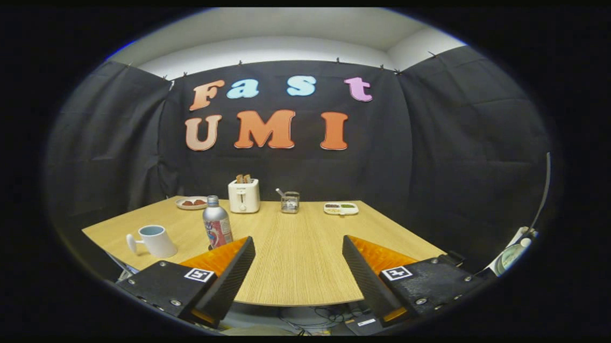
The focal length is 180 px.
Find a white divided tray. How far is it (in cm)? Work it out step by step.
Position in the image: (341, 208)
Opposite edges: (323, 208), (358, 209)
Apparent size = √((358 − 323)² + (209 − 208)²) = 35 px
Real size ≈ 16.7 cm
Distance = focal length × real size / apparent size = 180 × 16.7 / 35 = 85.9 cm
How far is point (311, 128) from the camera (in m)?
0.937
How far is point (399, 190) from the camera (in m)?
0.923
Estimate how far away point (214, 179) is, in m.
1.005
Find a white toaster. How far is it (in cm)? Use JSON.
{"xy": [244, 194], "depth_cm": 73.8}
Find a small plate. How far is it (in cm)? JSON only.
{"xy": [192, 203], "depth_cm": 79.7}
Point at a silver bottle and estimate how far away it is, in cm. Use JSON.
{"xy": [216, 223], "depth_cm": 34.5}
